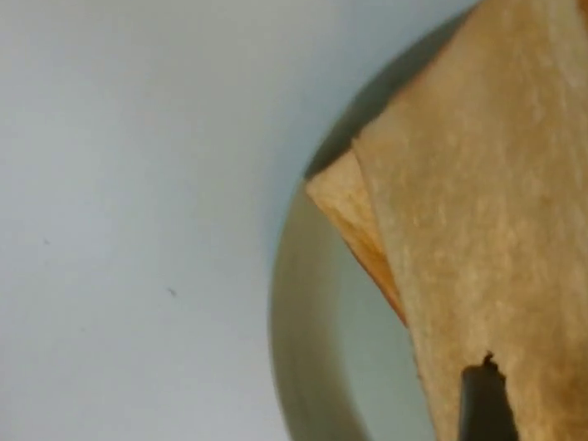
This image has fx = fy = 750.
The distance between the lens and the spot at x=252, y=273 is 25.7 centimetres.
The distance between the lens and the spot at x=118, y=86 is 28.7 centimetres.
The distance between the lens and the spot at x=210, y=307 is 26.3 centimetres.
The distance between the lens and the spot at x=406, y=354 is 22.9 centimetres.
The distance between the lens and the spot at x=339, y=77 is 24.9 centimetres.
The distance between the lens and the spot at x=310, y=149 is 25.2 centimetres.
